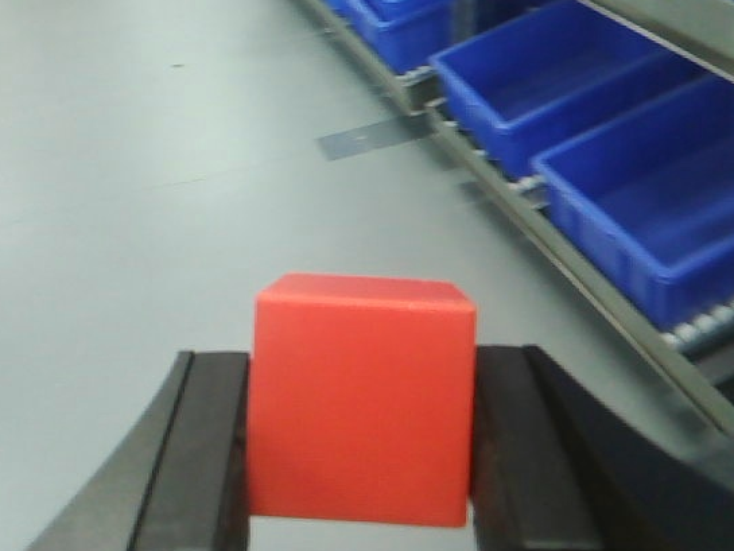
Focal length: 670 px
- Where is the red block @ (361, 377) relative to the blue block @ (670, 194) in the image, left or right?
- left
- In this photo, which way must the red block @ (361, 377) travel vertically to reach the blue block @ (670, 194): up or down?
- up
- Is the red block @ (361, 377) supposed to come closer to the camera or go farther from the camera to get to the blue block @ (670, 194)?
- farther
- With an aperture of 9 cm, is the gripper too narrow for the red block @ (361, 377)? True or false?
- false
